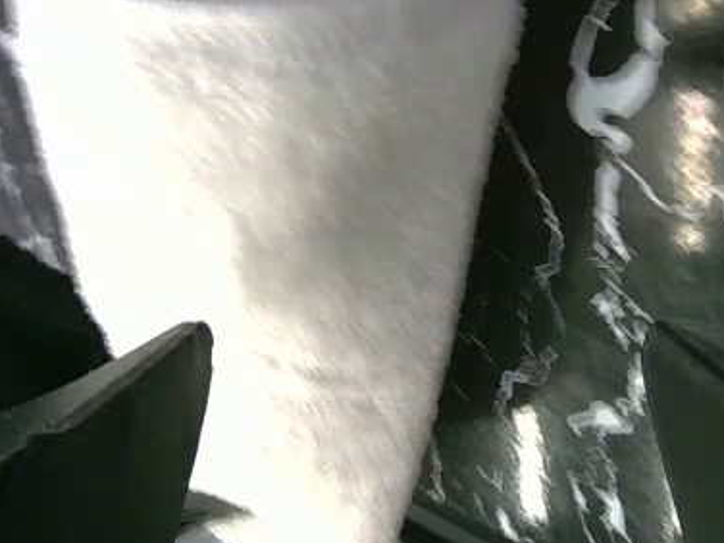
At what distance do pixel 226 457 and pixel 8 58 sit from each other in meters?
0.300

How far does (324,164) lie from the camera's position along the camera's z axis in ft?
0.504

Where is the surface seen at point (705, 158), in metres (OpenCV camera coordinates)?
(0.078, -0.026, 0.164)

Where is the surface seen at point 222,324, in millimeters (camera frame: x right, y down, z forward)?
(-33, 12, 183)

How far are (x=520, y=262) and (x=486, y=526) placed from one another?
13.1 centimetres

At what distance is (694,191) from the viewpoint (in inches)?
6.70

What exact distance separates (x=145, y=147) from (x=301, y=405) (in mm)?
77

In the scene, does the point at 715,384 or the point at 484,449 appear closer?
the point at 715,384

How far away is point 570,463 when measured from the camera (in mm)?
247

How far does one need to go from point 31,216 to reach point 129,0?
40.8cm

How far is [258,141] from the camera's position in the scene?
0.490 ft

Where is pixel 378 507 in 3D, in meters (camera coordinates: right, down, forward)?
(0.005, 0.071, 0.231)

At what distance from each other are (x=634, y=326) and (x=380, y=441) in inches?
3.03

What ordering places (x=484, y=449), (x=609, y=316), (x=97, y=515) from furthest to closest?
(x=484, y=449), (x=609, y=316), (x=97, y=515)

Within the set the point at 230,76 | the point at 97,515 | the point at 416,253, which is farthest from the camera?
the point at 416,253

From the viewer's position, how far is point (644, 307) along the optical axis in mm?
196

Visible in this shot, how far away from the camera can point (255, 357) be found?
7.39 inches

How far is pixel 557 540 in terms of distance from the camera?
0.272m

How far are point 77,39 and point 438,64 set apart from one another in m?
0.069

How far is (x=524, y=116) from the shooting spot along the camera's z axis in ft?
0.640

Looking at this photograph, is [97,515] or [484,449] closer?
[97,515]

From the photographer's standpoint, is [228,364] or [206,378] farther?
[228,364]

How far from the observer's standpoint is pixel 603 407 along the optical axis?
0.736 ft
